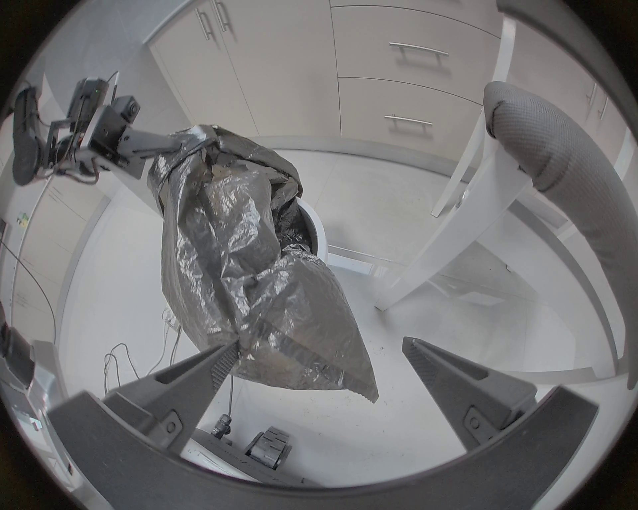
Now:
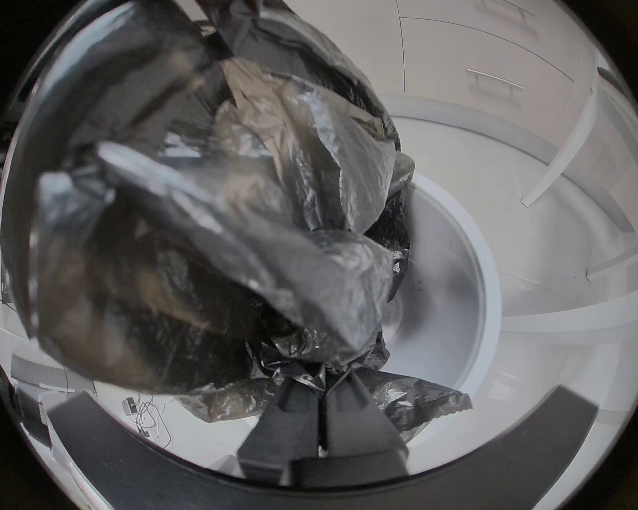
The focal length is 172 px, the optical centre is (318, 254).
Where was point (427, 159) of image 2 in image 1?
[355, 187]
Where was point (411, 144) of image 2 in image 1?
[344, 176]
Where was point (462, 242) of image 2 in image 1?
[313, 228]
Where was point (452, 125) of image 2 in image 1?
[380, 159]
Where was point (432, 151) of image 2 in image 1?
[358, 180]
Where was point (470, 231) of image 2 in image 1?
[314, 222]
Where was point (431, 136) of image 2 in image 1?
[360, 169]
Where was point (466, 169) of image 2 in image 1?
[383, 193]
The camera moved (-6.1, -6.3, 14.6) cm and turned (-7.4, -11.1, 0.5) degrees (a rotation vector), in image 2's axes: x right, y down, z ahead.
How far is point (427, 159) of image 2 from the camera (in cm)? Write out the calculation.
In image 1: (355, 187)
Lens distortion: too large to triangulate
Estimated depth ≈ 38.2 cm
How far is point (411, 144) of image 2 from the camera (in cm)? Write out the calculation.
In image 1: (344, 176)
Lens distortion: too large to triangulate
Estimated depth ≈ 41.1 cm
